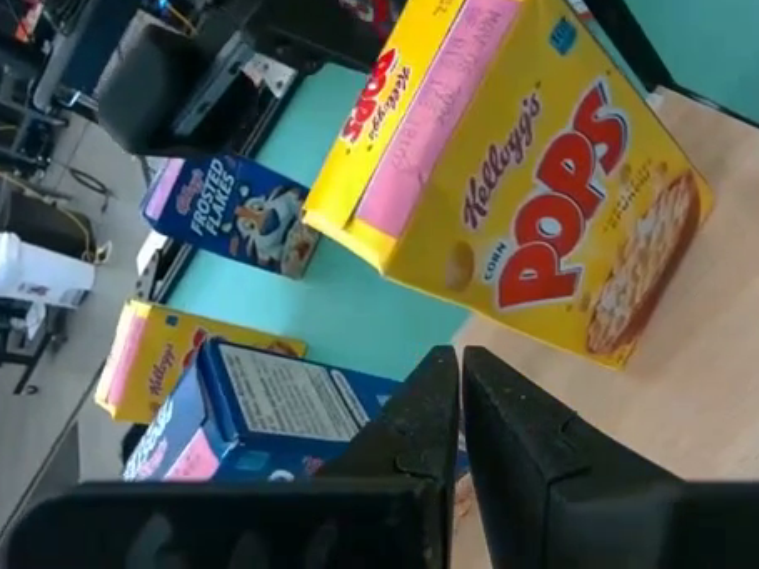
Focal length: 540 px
The actual length of the blue box near (222,202) is close to 12 centimetres.
The yellow cereal box near (511,187) and the blue box near (222,202) are 30 centimetres apart.
The width of the yellow cereal box near (511,187) is 7 centimetres.
The blue box near (222,202) measures 7 centimetres across.
